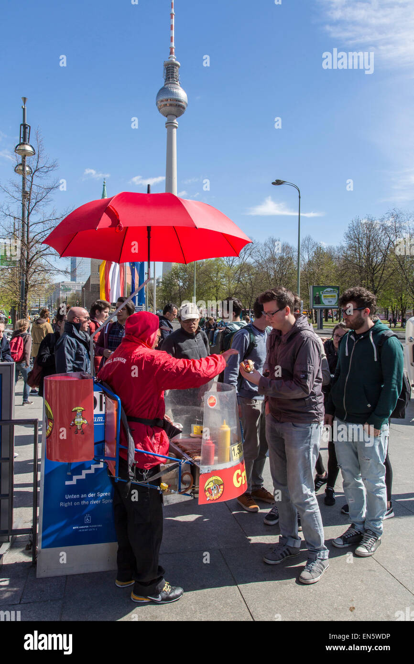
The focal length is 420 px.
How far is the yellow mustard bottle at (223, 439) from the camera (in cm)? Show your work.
Edge pixels: (224, 420), (223, 463)
Real size ≈ 29.4 cm
Size in pixels = sqrt((224 - 223)^2 + (463 - 420)^2) = 43 px
Distance from the camera = focal length * real size / size in pixels = 420 * 29.4 / 43 = 287.2 cm
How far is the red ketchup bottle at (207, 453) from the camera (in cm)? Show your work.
Edge pixels: (209, 437), (208, 465)
Real size ≈ 18.8 cm
Size in pixels = sqrt((209 - 208)^2 + (465 - 437)^2) = 28 px
Distance from the camera = focal length * real size / size in pixels = 420 * 18.8 / 28 = 282.0 cm
